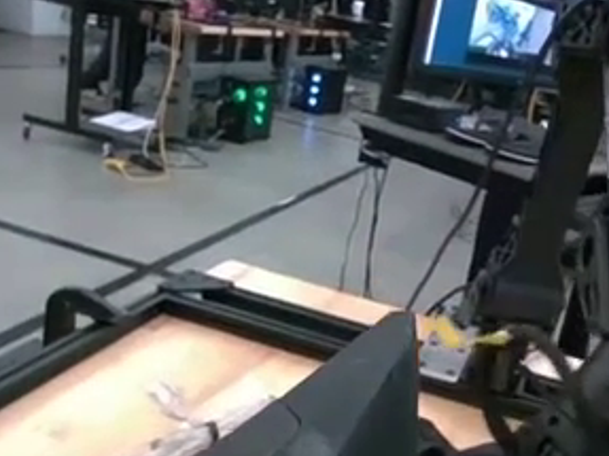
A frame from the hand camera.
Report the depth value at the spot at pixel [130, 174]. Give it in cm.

approx. 419.4 cm

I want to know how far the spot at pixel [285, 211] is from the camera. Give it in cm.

approx. 396.6 cm

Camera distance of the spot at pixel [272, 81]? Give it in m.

approx. 5.441 m

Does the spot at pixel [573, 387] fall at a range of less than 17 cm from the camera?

nope

